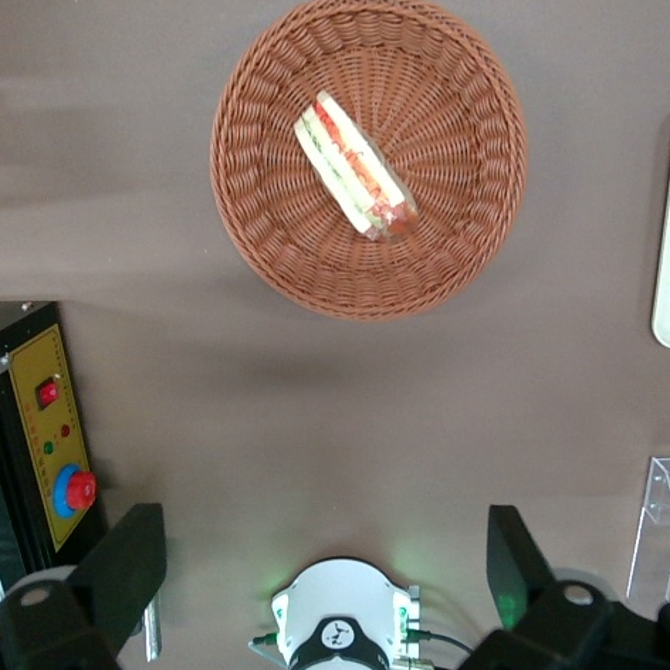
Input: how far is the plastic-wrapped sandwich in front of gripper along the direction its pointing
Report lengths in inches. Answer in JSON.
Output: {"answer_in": 12.4}
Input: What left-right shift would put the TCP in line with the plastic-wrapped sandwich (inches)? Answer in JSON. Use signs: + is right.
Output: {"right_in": 0.6}
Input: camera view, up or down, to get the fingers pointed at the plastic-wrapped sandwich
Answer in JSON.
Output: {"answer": "up"}
